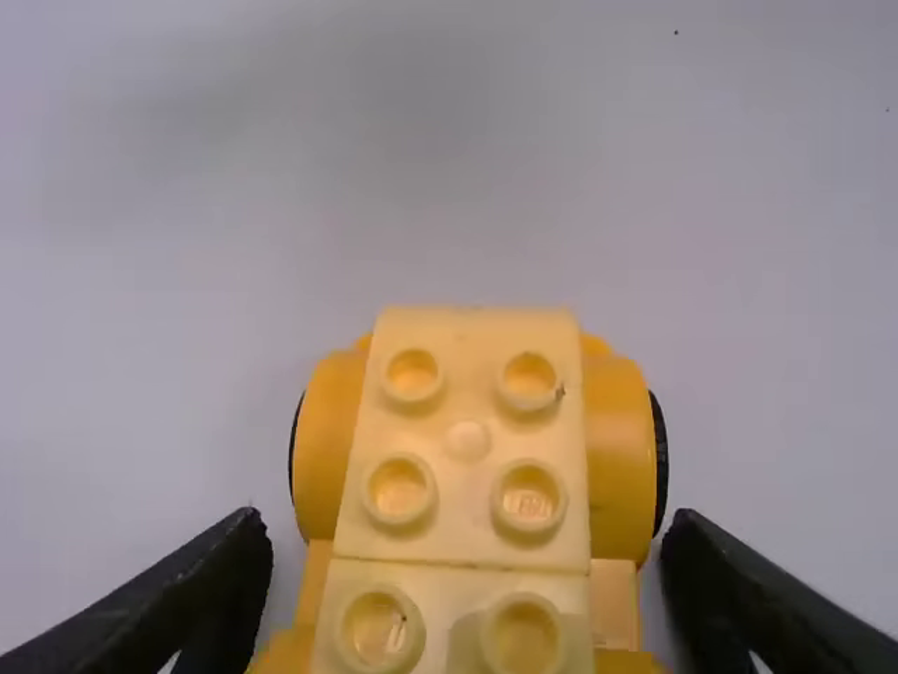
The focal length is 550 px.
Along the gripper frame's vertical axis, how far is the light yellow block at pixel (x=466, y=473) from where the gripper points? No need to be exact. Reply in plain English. I'd say 3 cm up.
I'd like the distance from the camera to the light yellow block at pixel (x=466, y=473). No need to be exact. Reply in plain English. That's 7 cm.
